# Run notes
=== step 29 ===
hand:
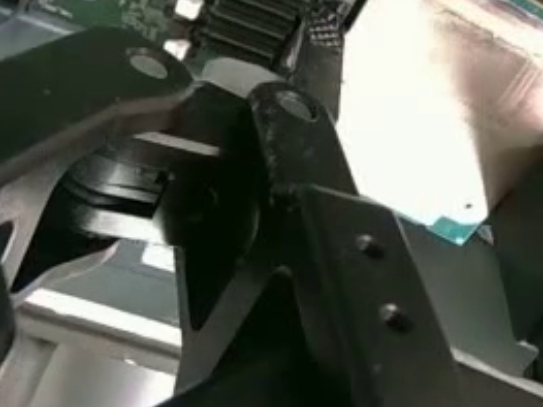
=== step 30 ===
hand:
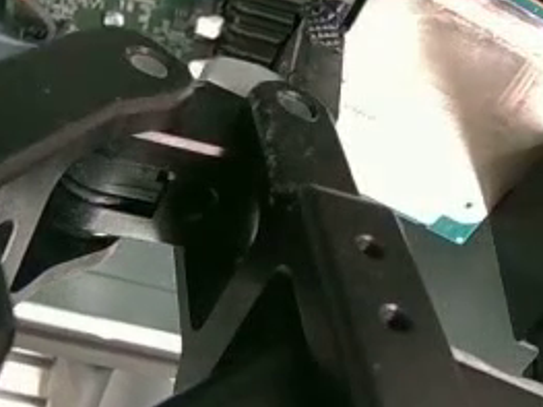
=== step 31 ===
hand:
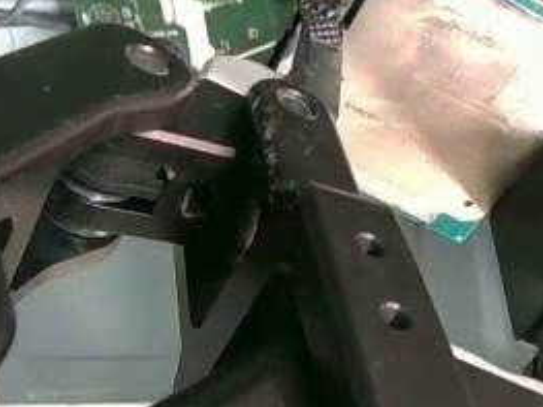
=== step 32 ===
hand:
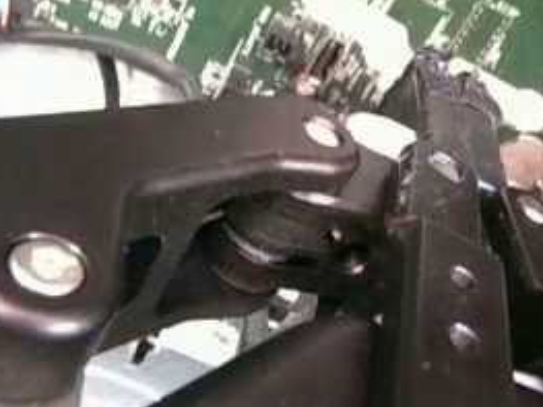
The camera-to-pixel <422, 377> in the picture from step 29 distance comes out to 7.2 centimeters.
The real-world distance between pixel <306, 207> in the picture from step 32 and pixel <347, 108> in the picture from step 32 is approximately 12.7 centimeters.
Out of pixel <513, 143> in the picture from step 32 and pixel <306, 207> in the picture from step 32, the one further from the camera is pixel <513, 143> in the picture from step 32.
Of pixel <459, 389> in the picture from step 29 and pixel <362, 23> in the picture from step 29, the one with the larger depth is pixel <362, 23> in the picture from step 29.
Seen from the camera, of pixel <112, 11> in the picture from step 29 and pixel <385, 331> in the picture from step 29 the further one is pixel <112, 11> in the picture from step 29.
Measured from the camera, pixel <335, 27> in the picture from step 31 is 13.6 centimeters away.
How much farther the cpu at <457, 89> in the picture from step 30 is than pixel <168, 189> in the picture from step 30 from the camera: 3.1 centimeters.
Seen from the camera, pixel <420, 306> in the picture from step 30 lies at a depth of 8.1 centimeters.
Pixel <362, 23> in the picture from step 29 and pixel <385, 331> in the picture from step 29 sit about 7.4 centimeters from each other.
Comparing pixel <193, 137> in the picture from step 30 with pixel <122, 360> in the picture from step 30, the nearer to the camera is pixel <193, 137> in the picture from step 30.
